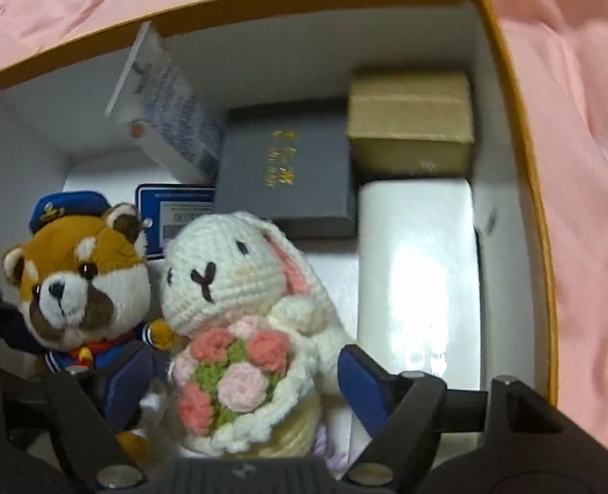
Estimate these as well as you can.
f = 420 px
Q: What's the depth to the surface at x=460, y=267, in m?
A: 0.191 m.
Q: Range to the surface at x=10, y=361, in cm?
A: 21.8 cm.
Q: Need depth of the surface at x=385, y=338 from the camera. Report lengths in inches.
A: 7.5 in.
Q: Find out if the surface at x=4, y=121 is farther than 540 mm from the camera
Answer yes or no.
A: No.
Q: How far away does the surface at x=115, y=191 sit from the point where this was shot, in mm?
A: 288 mm.
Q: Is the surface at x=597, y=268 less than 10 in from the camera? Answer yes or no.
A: Yes.
